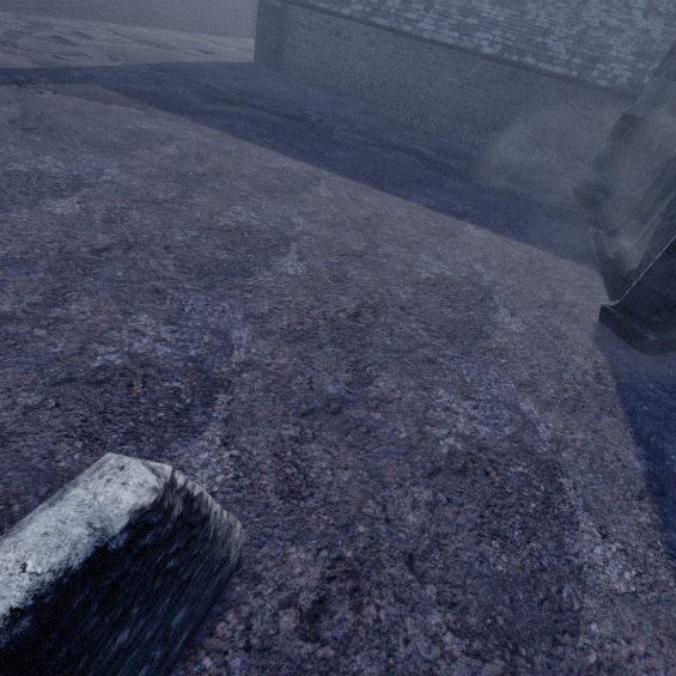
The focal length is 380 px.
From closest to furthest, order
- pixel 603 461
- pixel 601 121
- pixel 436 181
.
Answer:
pixel 603 461
pixel 436 181
pixel 601 121

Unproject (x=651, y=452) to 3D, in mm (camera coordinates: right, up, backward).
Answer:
(3427, -1266, -4278)

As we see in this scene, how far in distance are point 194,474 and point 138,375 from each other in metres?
1.18

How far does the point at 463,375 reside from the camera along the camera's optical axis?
15.0 feet

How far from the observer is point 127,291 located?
4.31 m

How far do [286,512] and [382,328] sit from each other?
2.69 metres

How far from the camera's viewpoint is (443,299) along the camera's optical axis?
5824 millimetres

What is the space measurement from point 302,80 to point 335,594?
22.4m

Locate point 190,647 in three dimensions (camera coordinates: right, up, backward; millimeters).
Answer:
(-839, -1765, -2096)

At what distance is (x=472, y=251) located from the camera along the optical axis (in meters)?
7.50

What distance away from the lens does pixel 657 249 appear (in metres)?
7.22

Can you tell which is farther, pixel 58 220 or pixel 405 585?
pixel 58 220

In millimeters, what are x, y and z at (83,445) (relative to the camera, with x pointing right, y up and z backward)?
(-1948, -825, -2832)

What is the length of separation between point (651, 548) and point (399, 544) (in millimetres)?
2312

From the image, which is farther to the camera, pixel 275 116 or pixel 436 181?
pixel 275 116

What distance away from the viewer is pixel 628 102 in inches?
637

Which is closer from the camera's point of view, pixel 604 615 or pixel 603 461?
pixel 604 615

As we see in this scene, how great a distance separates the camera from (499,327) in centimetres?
558

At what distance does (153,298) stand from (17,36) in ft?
51.8

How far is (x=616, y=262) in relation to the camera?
8297 mm

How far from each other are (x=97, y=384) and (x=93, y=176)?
15.6ft

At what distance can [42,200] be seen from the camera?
17.6 ft

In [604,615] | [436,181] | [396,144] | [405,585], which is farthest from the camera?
[396,144]
